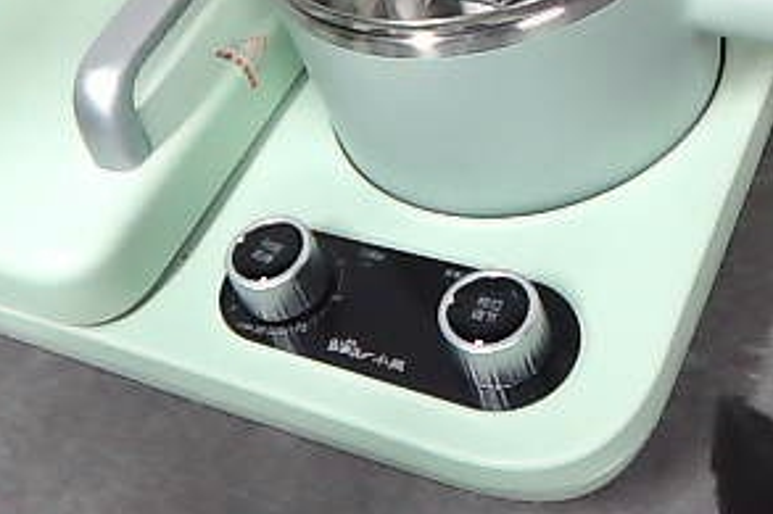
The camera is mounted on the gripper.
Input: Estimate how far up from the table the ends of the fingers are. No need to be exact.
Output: I'd estimate 27 cm.
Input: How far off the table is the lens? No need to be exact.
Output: It's 38 cm up.
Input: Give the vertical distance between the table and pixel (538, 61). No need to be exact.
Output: Its height is 12 cm.
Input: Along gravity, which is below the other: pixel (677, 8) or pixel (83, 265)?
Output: It's pixel (83, 265).
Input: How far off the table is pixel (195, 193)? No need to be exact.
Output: It's 7 cm up.
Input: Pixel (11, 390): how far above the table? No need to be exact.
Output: It's 0 cm up.
